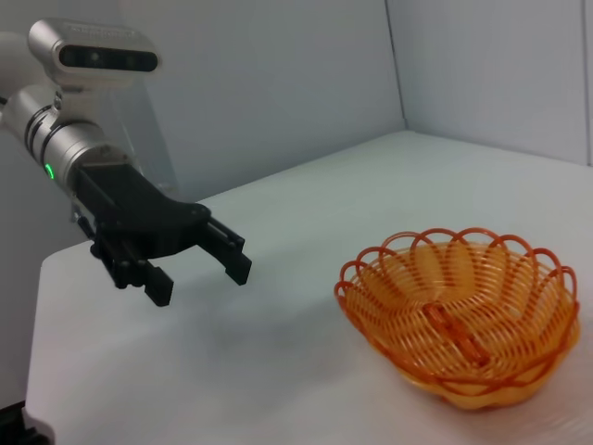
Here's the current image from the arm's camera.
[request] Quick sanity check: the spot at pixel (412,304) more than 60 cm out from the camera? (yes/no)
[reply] No.
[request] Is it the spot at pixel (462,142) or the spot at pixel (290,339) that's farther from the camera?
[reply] The spot at pixel (462,142).
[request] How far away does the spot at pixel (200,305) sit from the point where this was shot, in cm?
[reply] Around 52.8 cm.
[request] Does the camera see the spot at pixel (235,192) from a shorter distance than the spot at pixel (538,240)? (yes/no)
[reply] No.
